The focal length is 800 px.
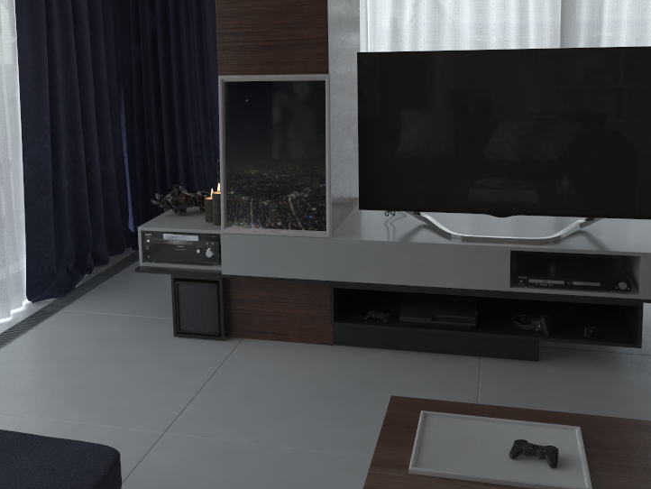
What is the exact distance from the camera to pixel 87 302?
421 cm

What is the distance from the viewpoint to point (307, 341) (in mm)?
3656

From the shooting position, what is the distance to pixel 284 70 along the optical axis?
3.36 meters

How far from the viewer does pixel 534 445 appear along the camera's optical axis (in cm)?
204

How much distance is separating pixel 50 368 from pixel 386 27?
2733mm

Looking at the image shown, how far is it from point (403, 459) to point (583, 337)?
1.59 m

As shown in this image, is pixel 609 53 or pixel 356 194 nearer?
pixel 609 53

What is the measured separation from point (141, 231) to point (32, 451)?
1660 millimetres

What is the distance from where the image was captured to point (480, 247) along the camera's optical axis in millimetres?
3322

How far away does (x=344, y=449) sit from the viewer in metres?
2.76

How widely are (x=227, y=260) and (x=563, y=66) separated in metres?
1.65

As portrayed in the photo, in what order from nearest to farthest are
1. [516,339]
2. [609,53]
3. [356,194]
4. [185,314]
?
[609,53]
[516,339]
[185,314]
[356,194]

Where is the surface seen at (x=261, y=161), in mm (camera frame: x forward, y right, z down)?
(3456, -281, -364)

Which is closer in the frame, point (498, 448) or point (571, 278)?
point (498, 448)

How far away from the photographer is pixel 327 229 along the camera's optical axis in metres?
3.44

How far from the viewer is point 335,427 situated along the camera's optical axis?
2913mm

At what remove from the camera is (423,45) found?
4.71 metres

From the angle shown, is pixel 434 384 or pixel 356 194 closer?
pixel 434 384

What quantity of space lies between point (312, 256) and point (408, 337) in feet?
1.78

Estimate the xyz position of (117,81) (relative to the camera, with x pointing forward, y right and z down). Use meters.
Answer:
(5.00, -1.34, -1.05)

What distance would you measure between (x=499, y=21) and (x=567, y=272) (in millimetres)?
1845

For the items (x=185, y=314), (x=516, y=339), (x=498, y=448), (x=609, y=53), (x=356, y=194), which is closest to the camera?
(x=498, y=448)

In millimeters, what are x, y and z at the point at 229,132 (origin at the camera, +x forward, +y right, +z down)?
(3460, -422, -493)
